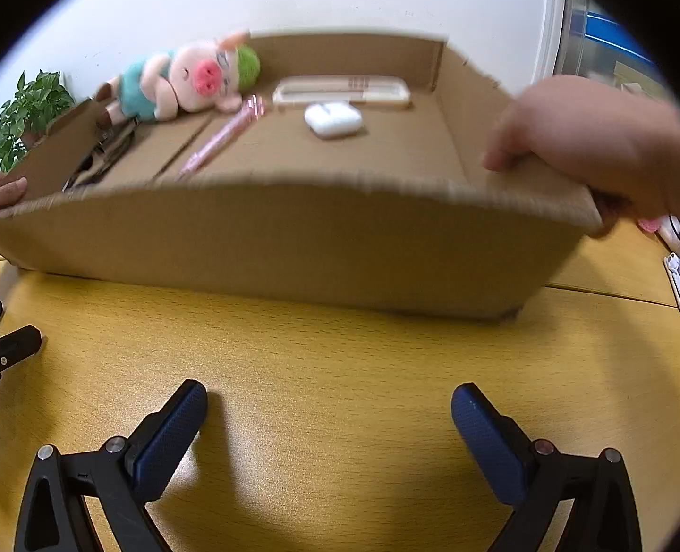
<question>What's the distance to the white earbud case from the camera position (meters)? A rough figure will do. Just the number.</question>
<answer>0.22</answer>
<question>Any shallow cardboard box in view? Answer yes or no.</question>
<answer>yes</answer>
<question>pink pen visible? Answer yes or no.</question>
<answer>yes</answer>
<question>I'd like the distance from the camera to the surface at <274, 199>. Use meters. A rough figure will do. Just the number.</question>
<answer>0.07</answer>
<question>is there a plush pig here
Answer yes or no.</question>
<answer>yes</answer>
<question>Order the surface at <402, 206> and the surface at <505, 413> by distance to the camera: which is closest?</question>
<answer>surface at <402, 206></answer>
